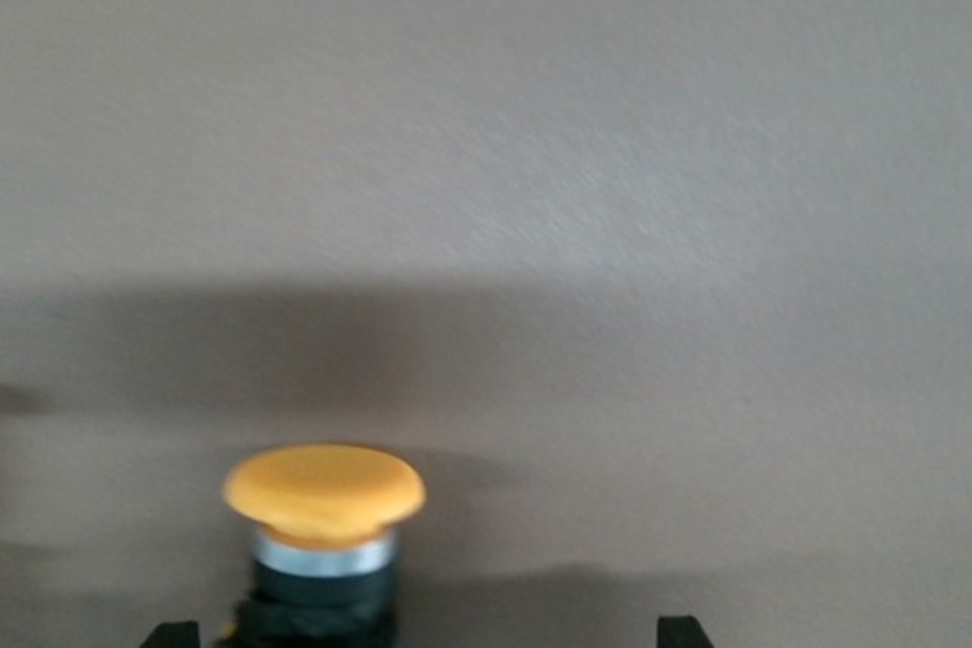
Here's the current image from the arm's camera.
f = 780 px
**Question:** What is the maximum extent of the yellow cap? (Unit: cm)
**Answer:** Roughly 4.2 centimeters.

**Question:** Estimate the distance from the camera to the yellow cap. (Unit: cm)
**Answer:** Roughly 15.9 centimeters.

